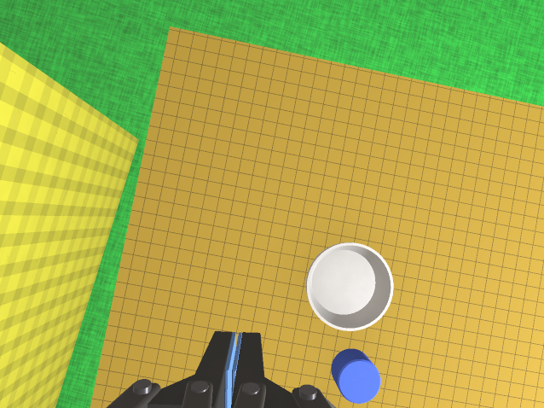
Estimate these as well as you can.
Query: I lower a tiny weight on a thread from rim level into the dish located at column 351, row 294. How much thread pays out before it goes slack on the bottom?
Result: About 2.3 cm.
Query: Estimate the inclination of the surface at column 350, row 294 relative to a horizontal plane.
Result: About 0 degrees.
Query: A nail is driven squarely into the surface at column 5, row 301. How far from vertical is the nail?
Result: About 90 degrees.
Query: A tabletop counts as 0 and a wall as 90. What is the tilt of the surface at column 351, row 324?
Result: About 80 degrees.
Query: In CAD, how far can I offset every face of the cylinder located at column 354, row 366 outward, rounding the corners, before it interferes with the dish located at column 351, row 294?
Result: About 2.4 cm.
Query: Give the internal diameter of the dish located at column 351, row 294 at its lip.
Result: About 6.6 cm.
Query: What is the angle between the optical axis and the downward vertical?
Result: About 4 degrees.
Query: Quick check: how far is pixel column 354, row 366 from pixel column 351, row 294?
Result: About 5.8 cm.
